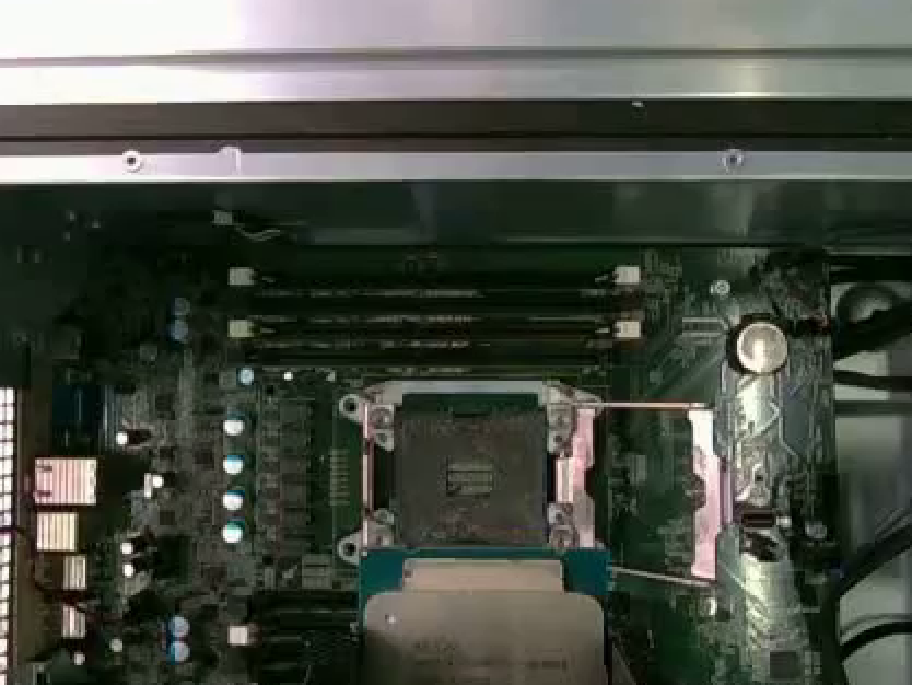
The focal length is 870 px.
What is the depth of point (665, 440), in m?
0.340
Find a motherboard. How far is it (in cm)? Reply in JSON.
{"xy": [278, 408], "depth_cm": 34.3}
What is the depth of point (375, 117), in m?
0.198
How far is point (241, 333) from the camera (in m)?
0.327
